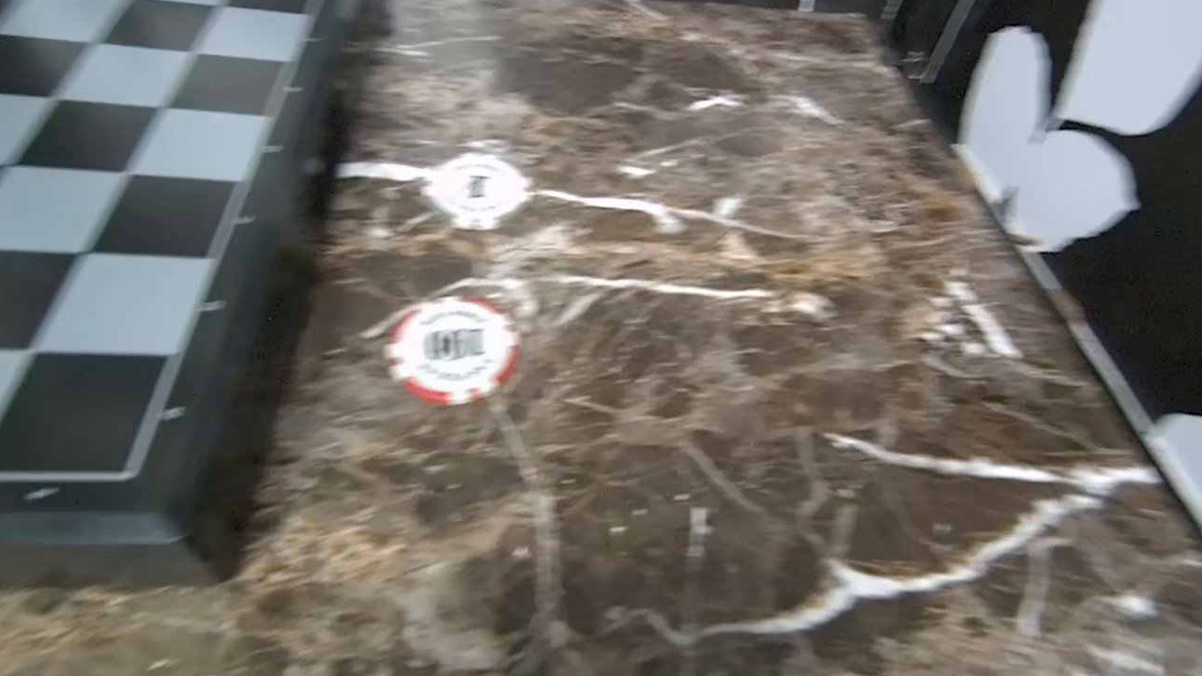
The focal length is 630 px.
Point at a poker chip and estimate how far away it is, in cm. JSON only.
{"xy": [452, 345], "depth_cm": 20.2}
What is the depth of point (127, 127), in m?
0.191
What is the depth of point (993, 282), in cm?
26.9
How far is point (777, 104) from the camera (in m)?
0.316
